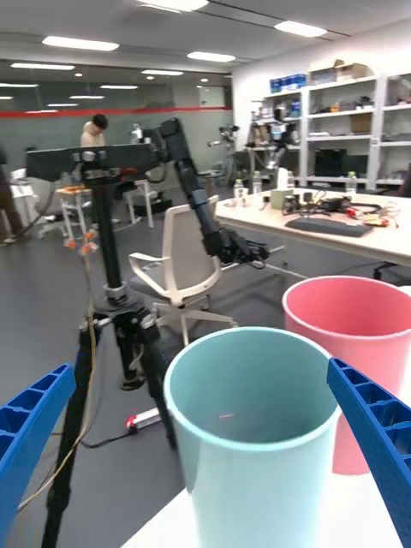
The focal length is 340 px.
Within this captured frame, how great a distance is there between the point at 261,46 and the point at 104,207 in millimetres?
7270

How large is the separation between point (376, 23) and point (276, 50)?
5.860 feet

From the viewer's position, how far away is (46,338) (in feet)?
8.140

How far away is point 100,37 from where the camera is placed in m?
5.299

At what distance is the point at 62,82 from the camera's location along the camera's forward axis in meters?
6.134

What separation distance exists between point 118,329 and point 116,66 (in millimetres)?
7229

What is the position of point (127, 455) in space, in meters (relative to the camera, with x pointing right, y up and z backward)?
(-0.336, -0.787, -1.457)

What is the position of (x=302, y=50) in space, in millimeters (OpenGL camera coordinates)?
(1964, 4497, -6635)

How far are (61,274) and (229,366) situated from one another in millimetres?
3698

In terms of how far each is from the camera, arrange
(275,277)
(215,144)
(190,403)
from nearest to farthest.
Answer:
(190,403), (275,277), (215,144)

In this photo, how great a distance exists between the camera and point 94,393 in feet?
6.151

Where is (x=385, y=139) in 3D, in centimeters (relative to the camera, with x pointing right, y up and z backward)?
(335.8, 250.9, -616.1)

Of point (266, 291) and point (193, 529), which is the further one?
point (266, 291)

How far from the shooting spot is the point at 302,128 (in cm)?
693.4

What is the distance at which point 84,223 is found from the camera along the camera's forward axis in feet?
17.066

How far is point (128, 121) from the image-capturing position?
22.070 ft

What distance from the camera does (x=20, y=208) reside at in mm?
5626

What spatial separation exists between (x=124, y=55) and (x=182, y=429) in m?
7.593

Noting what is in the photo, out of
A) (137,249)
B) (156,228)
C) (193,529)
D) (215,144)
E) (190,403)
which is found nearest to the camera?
(190,403)

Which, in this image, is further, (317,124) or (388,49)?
(317,124)

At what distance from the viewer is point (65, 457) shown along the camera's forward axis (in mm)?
703

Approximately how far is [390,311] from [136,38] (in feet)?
21.516

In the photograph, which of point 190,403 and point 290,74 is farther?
point 290,74
